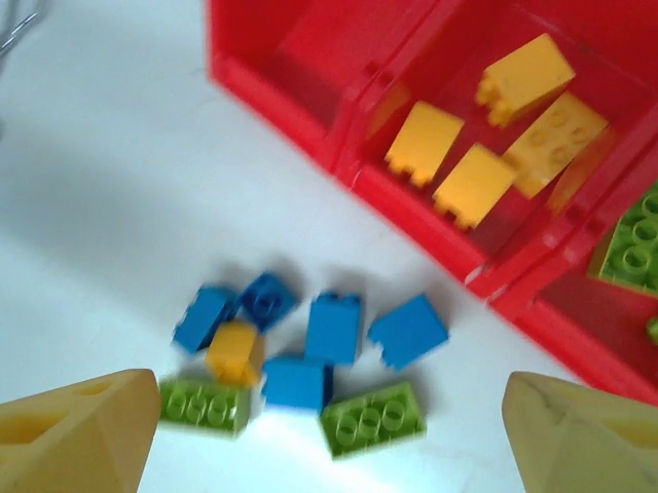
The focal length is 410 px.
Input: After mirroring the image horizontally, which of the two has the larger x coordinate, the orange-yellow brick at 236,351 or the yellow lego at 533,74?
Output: the orange-yellow brick
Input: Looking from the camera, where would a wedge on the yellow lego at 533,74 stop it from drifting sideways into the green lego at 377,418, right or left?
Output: left
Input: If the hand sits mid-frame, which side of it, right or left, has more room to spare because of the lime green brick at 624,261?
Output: left
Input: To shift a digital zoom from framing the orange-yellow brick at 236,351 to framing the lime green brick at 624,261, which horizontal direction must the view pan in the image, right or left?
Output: right
